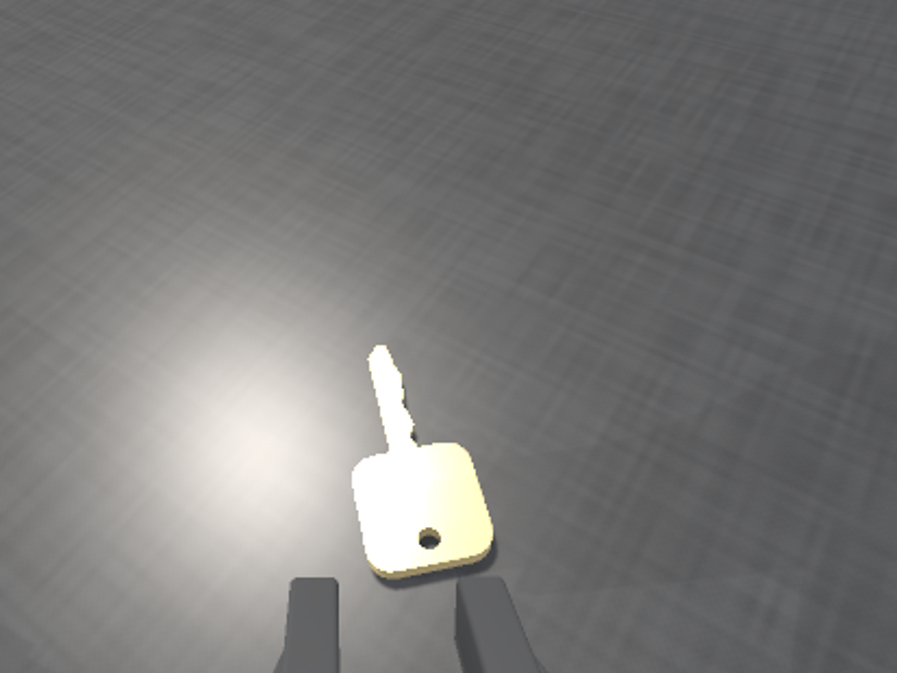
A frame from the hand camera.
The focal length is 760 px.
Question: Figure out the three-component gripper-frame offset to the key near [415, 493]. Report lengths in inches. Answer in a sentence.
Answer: Along the gripper's own axes, the key near [415, 493] is offset from the fingertips by 0.2 inches to the right, 0.3 inches up and 0.9 inches forward.

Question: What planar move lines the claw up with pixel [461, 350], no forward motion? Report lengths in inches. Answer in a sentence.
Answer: For the TCP to aim directly at pixel [461, 350], the required in-plane correction is 0.7 inches to the right and 1.0 inches up.

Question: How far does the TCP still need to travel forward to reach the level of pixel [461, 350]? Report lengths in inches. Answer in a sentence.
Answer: The fingertips would draw level with pixel [461, 350] after a forward move of 2.1 inches.

